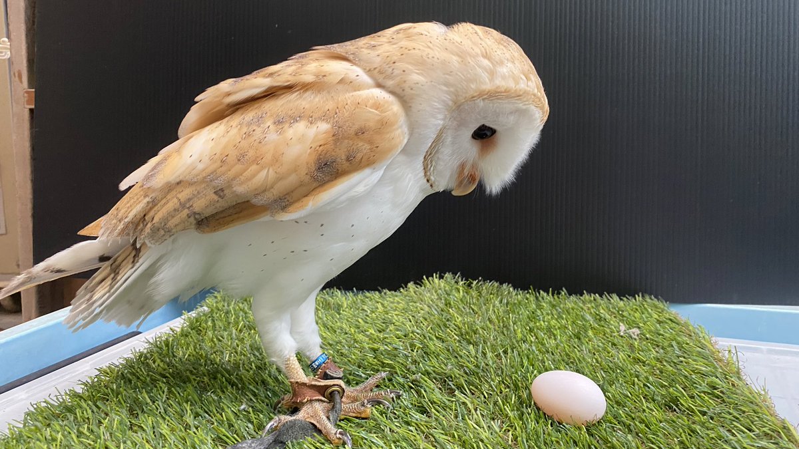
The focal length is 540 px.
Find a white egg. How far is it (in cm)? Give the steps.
Pixel: (568, 397)
Opposite edges: (532, 384), (604, 410)
Apparent size = √((604 − 532)² + (410 − 384)²) = 77 px
True size ≈ 4.3 cm
Distance = focal length × true size ÷ apparent size = 540 × 4.3 ÷ 77 = 30.2 cm
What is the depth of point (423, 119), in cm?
26.4
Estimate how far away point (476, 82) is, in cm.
26.4
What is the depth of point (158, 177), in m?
0.27
